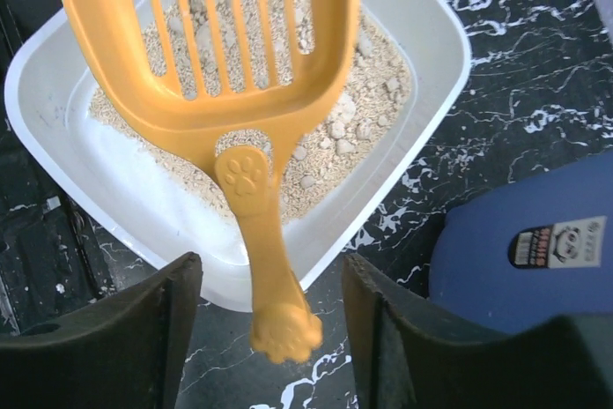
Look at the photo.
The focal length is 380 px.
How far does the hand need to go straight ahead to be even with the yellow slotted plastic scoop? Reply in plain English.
In the pointing direction, the distance still to close between the jaws and the yellow slotted plastic scoop is 0.050 m.
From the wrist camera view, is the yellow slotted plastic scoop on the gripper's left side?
Yes
